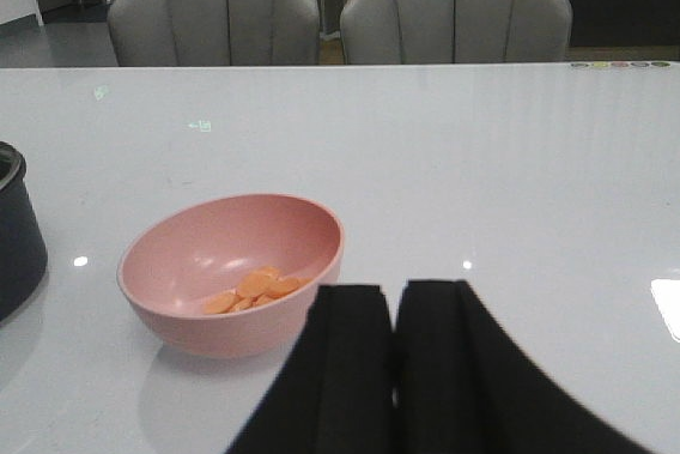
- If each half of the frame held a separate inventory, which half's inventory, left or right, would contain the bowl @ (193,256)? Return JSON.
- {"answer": "left"}
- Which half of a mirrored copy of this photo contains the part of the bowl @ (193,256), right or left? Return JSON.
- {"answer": "right"}
